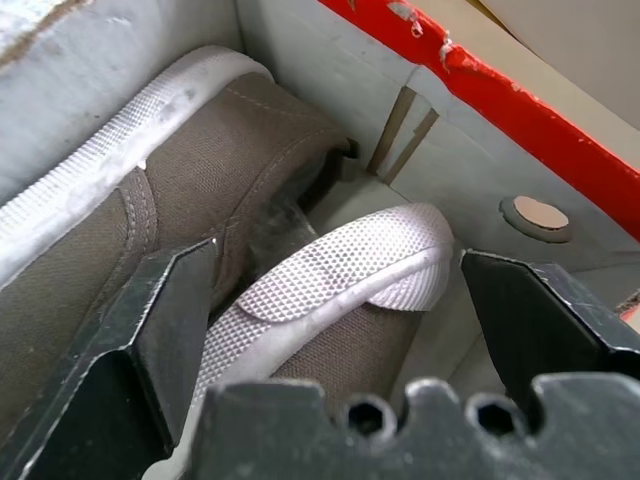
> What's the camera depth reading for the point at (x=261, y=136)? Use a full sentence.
Seen from the camera, the point at (x=261, y=136) lies at a depth of 13 centimetres.
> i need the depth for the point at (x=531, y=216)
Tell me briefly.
The point at (x=531, y=216) sits 12 centimetres from the camera.
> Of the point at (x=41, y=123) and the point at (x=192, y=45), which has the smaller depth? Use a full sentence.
Measured from the camera, the closer of the point at (x=41, y=123) and the point at (x=192, y=45) is the point at (x=41, y=123).
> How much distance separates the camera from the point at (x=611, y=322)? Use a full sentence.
The point at (x=611, y=322) has a depth from the camera of 6 centimetres.
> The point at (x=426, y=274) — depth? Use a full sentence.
In camera coordinates, the point at (x=426, y=274) has a depth of 11 centimetres.
